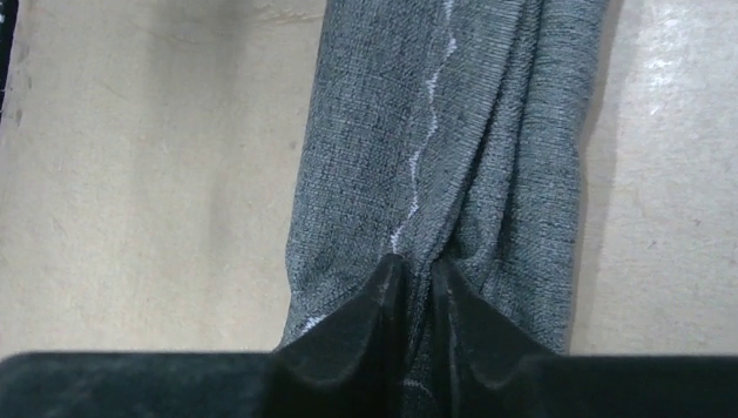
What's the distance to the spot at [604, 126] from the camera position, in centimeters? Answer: 13.4
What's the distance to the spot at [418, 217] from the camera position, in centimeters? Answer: 13.9
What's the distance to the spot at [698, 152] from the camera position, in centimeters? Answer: 12.1
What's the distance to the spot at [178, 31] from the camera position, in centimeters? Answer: 23.0
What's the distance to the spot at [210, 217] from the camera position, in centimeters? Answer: 21.1
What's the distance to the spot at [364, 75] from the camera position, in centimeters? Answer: 14.5
